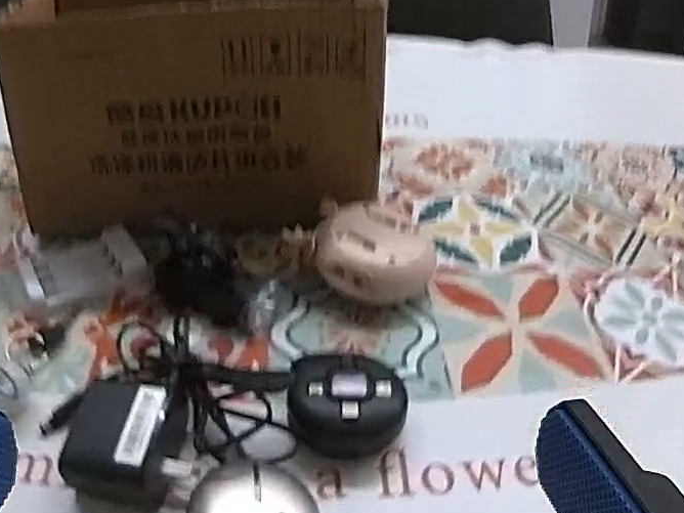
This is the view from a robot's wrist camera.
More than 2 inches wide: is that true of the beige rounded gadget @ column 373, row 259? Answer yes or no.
Yes.
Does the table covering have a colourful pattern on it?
Yes, it has a colourful pattern of tile-like floral designs.
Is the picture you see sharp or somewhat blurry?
It is somewhat blurry, with soft edges on the objects and printed text.
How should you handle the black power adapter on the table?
Grip it by its solid body rather than its cable, and lift slowly in case the cord is tangled.
